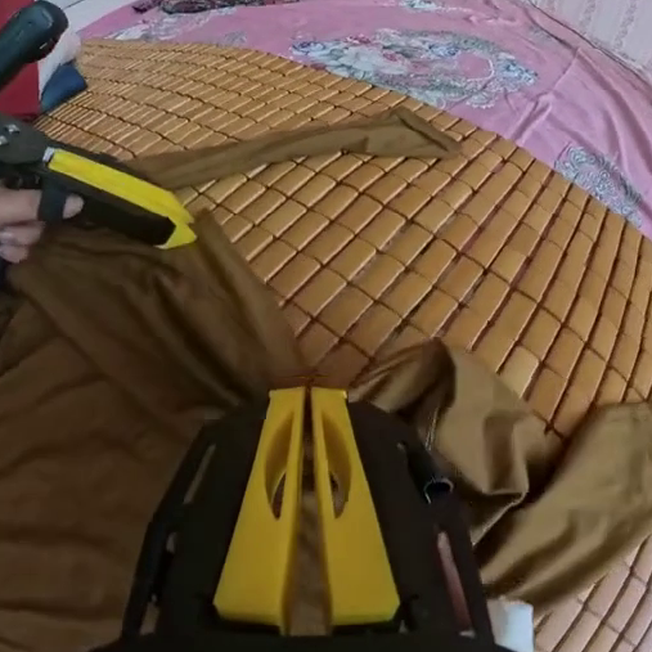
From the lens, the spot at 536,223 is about 0.279m away.
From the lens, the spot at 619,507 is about 0.158m away.
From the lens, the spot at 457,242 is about 0.263m away.
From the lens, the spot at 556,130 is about 0.368m away.
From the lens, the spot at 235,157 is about 0.307m away.
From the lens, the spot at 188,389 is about 0.204m away.
